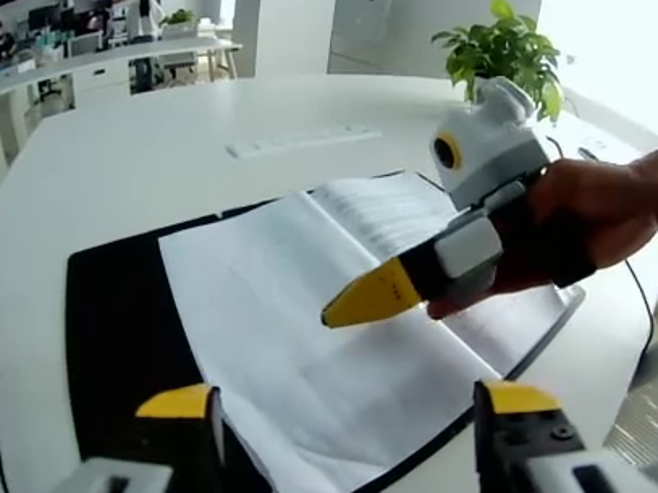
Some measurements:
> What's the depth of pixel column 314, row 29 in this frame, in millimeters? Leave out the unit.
2561
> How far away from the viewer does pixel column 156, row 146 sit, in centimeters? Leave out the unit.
52.0
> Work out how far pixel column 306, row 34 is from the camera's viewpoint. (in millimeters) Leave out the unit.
2560
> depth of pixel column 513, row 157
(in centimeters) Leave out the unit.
18.1
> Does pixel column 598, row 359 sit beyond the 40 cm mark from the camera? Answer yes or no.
No
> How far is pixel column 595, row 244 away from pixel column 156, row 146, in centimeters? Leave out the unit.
61.4
